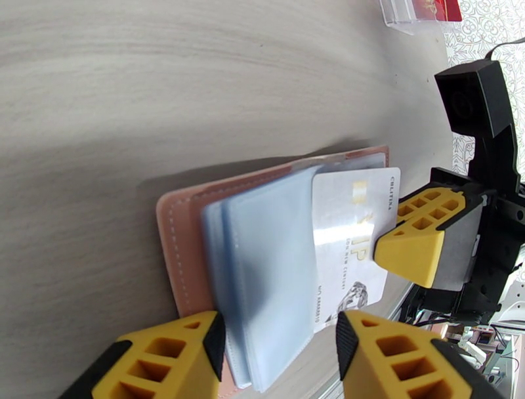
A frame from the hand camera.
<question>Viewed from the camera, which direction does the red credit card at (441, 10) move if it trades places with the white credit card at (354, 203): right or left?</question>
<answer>Left.</answer>
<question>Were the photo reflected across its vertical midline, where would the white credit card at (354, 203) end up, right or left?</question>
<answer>Left.</answer>
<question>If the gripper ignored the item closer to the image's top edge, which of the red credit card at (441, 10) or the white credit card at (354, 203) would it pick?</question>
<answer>The white credit card.</answer>
